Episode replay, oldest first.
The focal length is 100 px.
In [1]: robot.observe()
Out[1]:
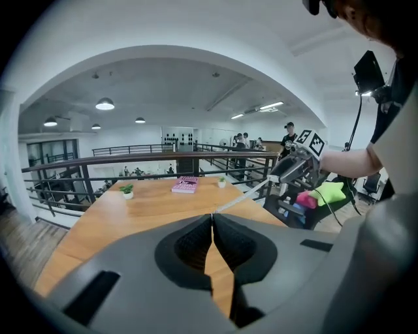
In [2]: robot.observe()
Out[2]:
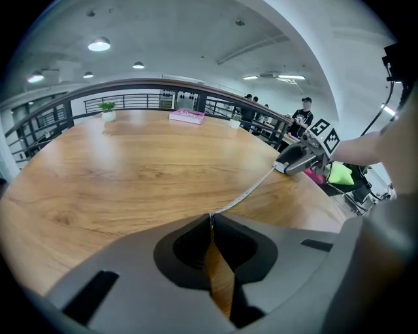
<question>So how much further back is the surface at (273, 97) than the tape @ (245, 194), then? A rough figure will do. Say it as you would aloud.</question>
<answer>Three hundred ninety-two centimetres.</answer>
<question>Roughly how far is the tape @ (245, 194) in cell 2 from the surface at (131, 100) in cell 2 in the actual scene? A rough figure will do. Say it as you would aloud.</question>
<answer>Six hundred seventy-five centimetres.</answer>
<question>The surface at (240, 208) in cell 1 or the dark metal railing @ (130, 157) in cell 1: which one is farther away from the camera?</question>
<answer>The dark metal railing @ (130, 157) in cell 1.</answer>
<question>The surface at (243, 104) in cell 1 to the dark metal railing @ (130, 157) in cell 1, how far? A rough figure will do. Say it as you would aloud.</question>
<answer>Five hundred fifty-four centimetres.</answer>
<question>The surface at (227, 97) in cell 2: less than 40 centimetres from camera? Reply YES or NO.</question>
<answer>NO.</answer>
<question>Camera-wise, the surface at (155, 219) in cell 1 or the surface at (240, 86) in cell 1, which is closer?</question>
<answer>The surface at (155, 219) in cell 1.</answer>
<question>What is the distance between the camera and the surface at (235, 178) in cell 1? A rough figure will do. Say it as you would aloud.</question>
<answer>Two hundred eighty-eight centimetres.</answer>
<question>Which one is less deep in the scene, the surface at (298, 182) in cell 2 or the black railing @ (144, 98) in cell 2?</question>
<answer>The surface at (298, 182) in cell 2.</answer>
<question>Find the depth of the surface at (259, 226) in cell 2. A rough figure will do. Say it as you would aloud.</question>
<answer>Seven centimetres.</answer>
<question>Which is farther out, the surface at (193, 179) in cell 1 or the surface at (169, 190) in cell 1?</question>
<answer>The surface at (193, 179) in cell 1.</answer>
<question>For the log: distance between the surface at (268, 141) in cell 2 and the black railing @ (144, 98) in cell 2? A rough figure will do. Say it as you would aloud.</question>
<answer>Six hundred thirty-four centimetres.</answer>
